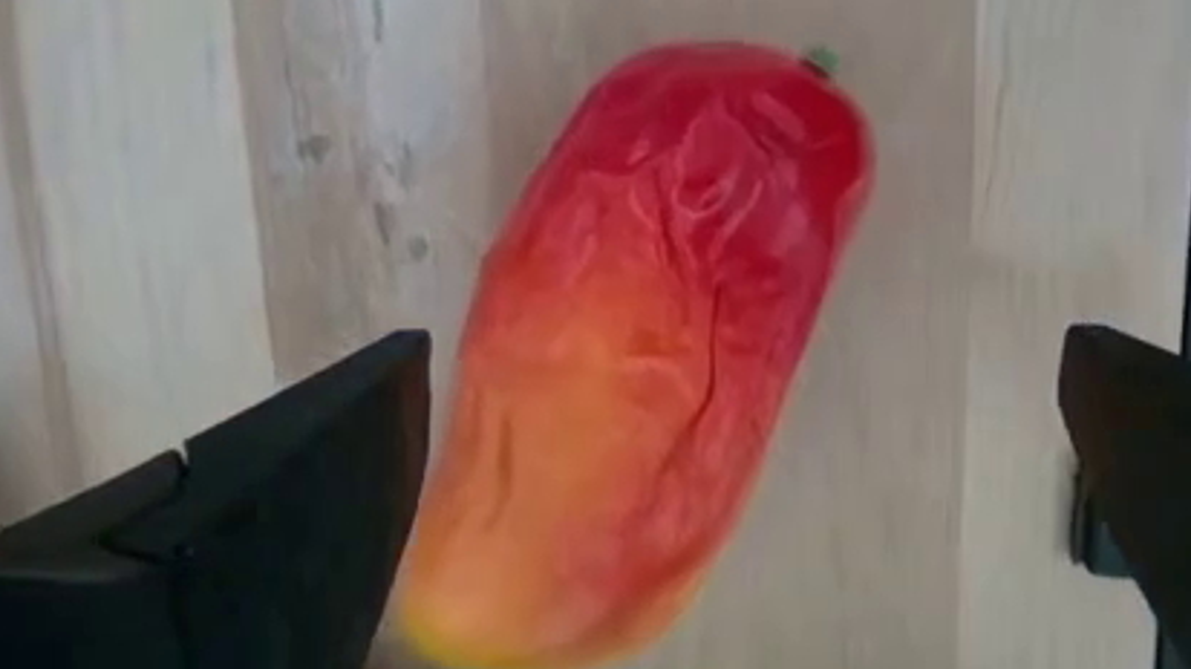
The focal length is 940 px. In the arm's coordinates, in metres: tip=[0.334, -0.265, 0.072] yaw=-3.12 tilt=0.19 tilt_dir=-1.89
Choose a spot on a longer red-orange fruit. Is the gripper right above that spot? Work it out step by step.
Longer red-orange fruit: pixel (658, 263)
Where the gripper would land: (713, 292)
Error right in the image ≈ -0.008 m
Error up in the image ≈ 0.004 m
Image right, in the arm's axes = (cos(yaw), sin(yaw)) = (cos(-3.12), sin(-3.12)) = (-1.000, -0.022)
Image up, in the arm's axes = (-sin(yaw), cos(yaw)) = (0.022, -1.000)
Move = error right * image right + error up * image up = -0.008 * (-1.000, -0.022) + 0.004 * (0.022, -1.000) = (0.008, -0.004) m
Goal = tip + move = (0.334, -0.265) + (0.008, -0.004) = (0.342, -0.269) m
Distance to move = sqrt(0.008^2 + (-0.004)^2) = 0.009 m
Lined up (within 0.02 m)? 0.009 < 0.02, so yes
